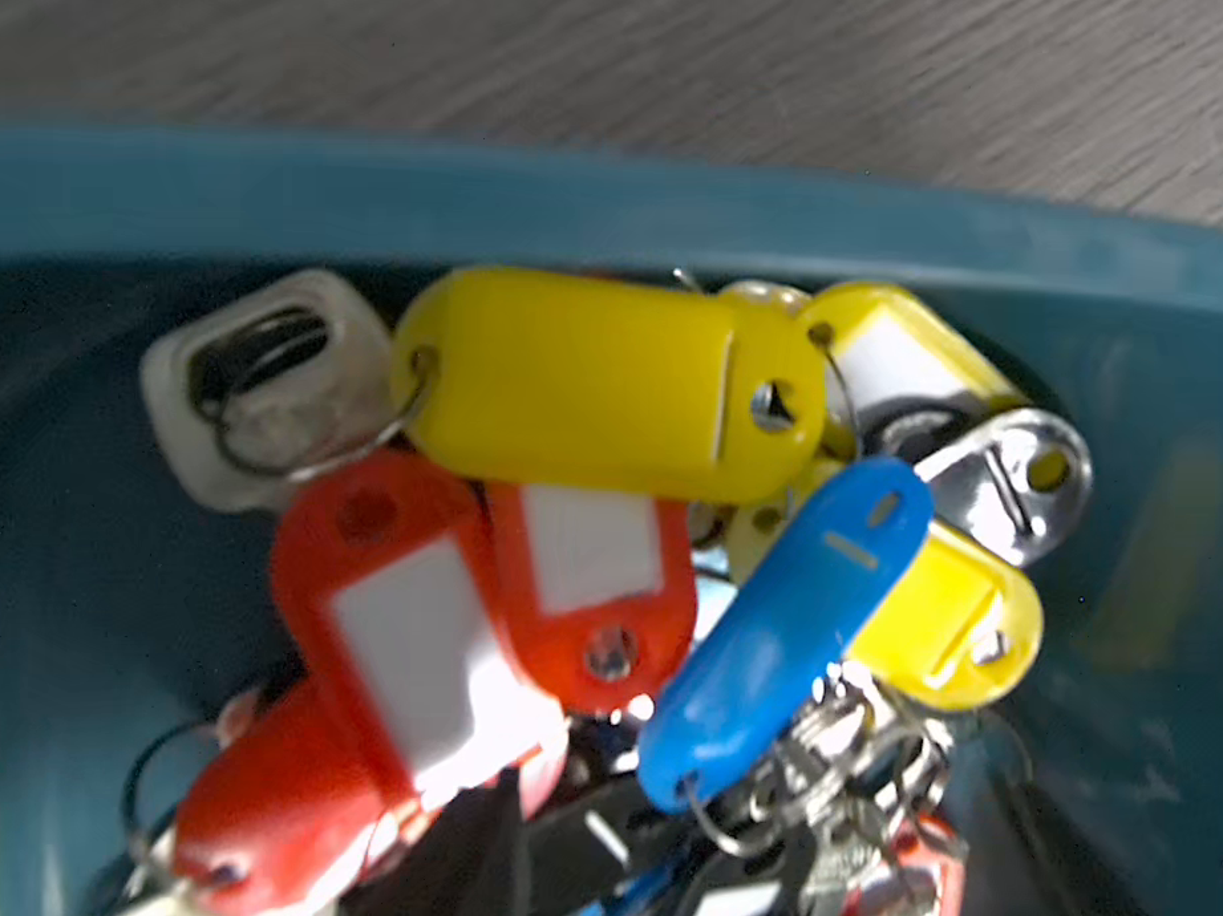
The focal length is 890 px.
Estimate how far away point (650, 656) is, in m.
0.090
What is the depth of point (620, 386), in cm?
8.8
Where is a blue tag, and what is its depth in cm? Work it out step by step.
Location: (845, 551)
Edges: (654, 802), (908, 466)
Size in pixels = sqrt((908 - 654)^2 + (802 - 466)^2) = 421 px
Real size: about 4.3 cm
Distance = focal length * real size / size in pixels = 890 * 4.3 / 421 = 9.1 cm
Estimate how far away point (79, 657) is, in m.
0.101
